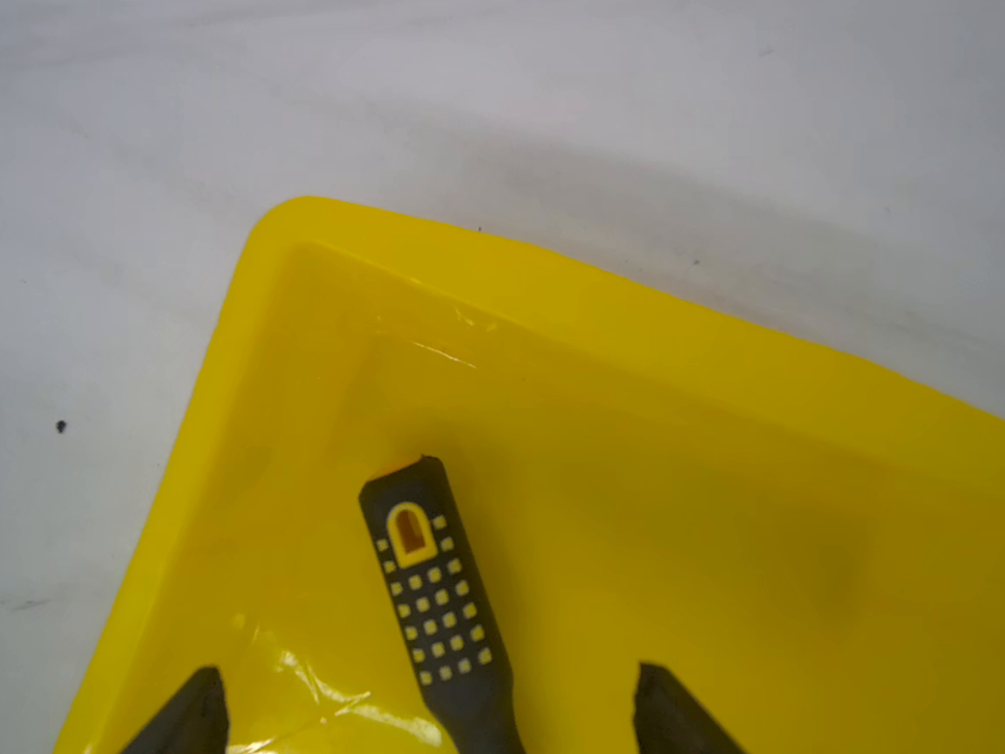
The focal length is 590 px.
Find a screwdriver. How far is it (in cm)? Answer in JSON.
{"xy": [417, 533], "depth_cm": 15.0}
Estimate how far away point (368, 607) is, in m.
0.172
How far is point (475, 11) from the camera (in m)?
0.204
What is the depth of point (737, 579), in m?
0.162
